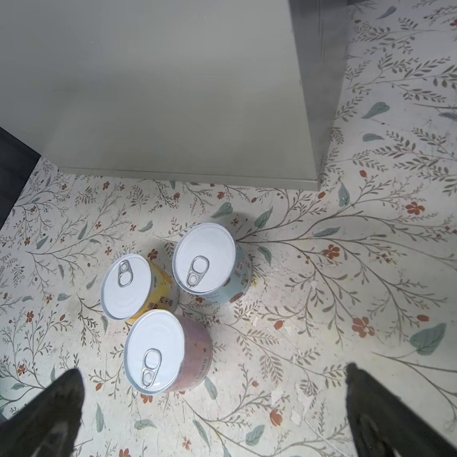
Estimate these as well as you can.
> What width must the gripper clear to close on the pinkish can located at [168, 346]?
about 9.2 cm
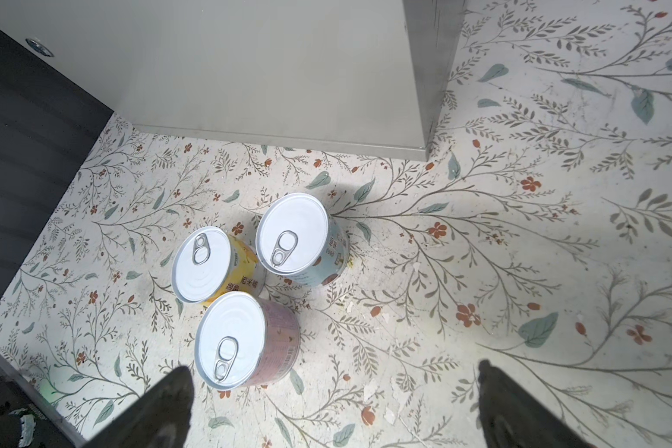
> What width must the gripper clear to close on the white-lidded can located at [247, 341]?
about 9.3 cm
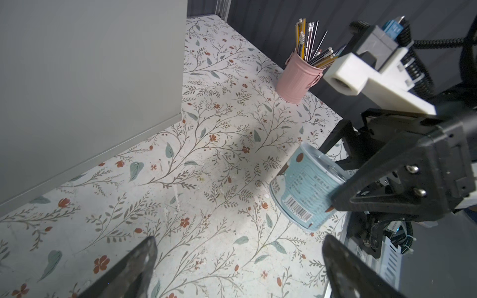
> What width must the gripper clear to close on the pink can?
about 8.6 cm
